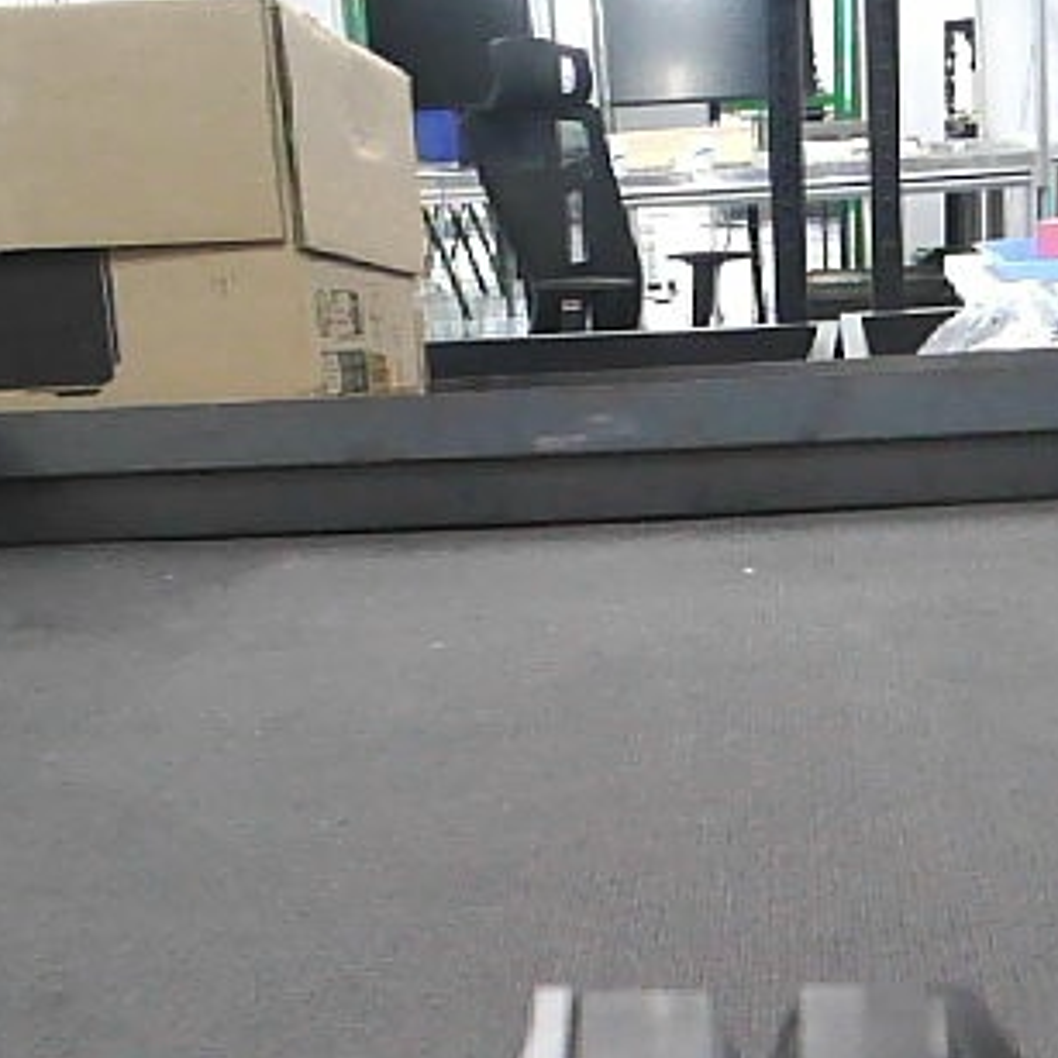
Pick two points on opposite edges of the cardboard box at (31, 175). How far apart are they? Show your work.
Actual size: about 20.9 cm
Endpoints: (24, 9), (42, 405)
Size in pixels = sqrt((42 - 24)^2 + (405 - 9)^2) = 396 px
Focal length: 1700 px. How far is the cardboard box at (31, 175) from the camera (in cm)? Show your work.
Distance from the camera = focal length * actual size / size in pixels = 1700 * 20.9 / 396 = 89.7 cm
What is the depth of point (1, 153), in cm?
92.8
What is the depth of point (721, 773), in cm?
59.1
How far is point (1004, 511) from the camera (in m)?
0.891
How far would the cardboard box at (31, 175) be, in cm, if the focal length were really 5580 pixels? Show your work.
Distance from the camera = focal length * actual size / size in pixels = 5580 * 20.9 / 396 = 294.5 cm
